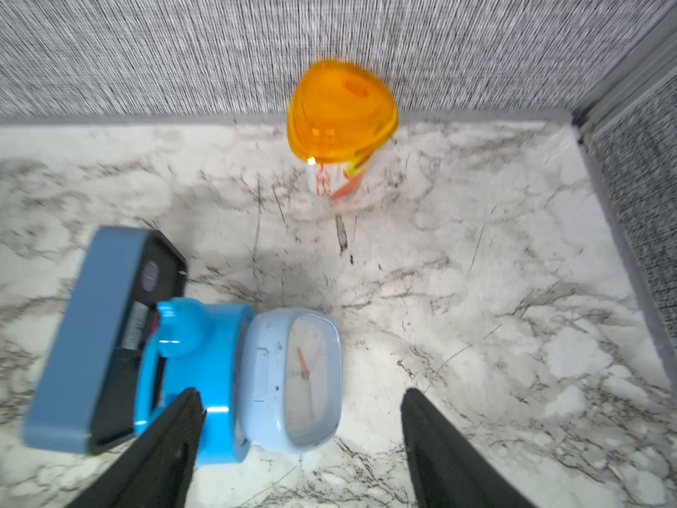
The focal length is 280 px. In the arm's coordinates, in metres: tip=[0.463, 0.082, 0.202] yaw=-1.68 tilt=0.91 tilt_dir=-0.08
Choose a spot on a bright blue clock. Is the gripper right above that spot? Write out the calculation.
Bright blue clock: pixel (198, 347)
Where the gripper would land: (312, 400)
Error right in the picture ~ -0.073 m
Error up in the picture ~ 0.028 m
Picture right, in the arm's axes = (cos(yaw), sin(yaw)) = (cos(-1.68), sin(-1.68)) = (-0.109, -0.994)
Picture up, in the arm's axes = (-sin(yaw), cos(yaw)) = (0.994, -0.109)
Move = error right * picture right + error up * picture up = -0.073 * (-0.109, -0.994) + 0.028 * (0.994, -0.109) = (0.036, 0.070) m
Target = tip + move = (0.463, 0.082) + (0.036, 0.070) = (0.499, 0.152) m
Length of the move = sqrt(0.036**2 + 0.070**2) = 0.079 m
Lined up (within 0.02 m)? 0.079 >= 0.02, so no
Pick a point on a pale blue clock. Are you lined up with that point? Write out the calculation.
Pale blue clock: pixel (289, 373)
Where the gripper would land: (312, 400)
Error right in the picture ~ -0.016 m
Error up in the picture ~ 0.016 m
Picture right, in the arm's axes = (cos(yaw), sin(yaw)) = (cos(-1.68), sin(-1.68)) = (-0.109, -0.994)
Picture up, in the arm's axes = (-sin(yaw), cos(yaw)) = (0.994, -0.109)
Move = error right * picture right + error up * picture up = -0.016 * (-0.109, -0.994) + 0.016 * (0.994, -0.109) = (0.018, 0.014) m
Target = tip + move = (0.463, 0.082) + (0.018, 0.014) = (0.481, 0.096) m
Length of the move = sqrt(0.018**2 + 0.014**2) = 0.023 m
Lined up (within 0.02 m)? 0.023 >= 0.02, so no
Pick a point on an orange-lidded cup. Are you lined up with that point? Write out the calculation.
Orange-lidded cup: pixel (340, 115)
Where the gripper would land: (312, 400)
Error right in the picture ~ 0.024 m
Error up in the picture ~ 0.203 m
Picture right, in the arm's axes = (cos(yaw), sin(yaw)) = (cos(-1.68), sin(-1.68)) = (-0.109, -0.994)
Picture up, in the arm's axes = (-sin(yaw), cos(yaw)) = (0.994, -0.109)
Move = error right * picture right + error up * picture up = 0.024 * (-0.109, -0.994) + 0.203 * (0.994, -0.109) = (0.199, -0.046) m
Target = tip + move = (0.463, 0.082) + (0.199, -0.046) = (0.662, 0.036) m
Length of the move = sqrt(0.199**2 + (-0.046)**2) = 0.204 m
Lined up (within 0.02 m)? 0.204 >= 0.02, so no
